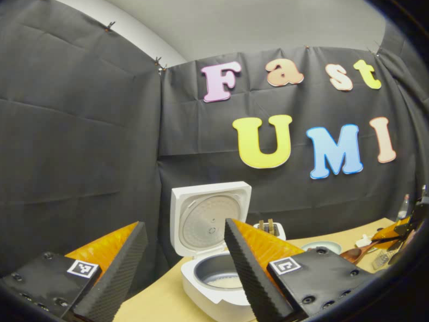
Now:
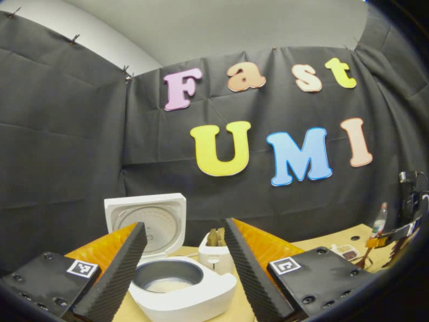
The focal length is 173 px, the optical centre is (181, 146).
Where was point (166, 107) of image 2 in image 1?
[206, 98]
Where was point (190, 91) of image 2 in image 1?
[230, 83]
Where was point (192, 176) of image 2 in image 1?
[233, 168]
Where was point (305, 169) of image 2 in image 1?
[340, 163]
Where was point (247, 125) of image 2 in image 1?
[289, 118]
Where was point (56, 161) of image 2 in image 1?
[92, 148]
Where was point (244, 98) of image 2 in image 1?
[283, 93]
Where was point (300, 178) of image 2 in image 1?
[336, 172]
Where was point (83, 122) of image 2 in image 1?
[120, 109]
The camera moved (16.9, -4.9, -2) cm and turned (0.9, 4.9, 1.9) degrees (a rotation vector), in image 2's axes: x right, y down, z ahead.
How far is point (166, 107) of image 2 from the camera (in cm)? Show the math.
In image 1: (206, 98)
Lens distortion: too large to triangulate
Depth ≈ 122.8 cm
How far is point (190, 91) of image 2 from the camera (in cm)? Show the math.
In image 1: (230, 83)
Lens distortion: too large to triangulate
Depth ≈ 117.4 cm
